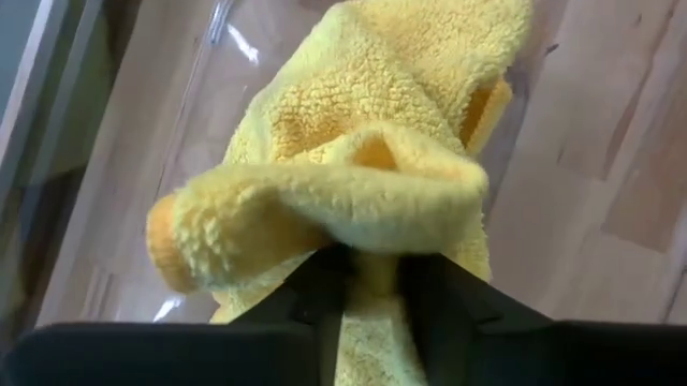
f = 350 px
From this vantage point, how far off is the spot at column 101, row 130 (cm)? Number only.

16.3

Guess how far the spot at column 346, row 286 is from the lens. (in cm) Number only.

9.0

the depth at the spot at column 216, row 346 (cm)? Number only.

3.5

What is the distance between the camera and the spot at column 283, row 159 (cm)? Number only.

9.6

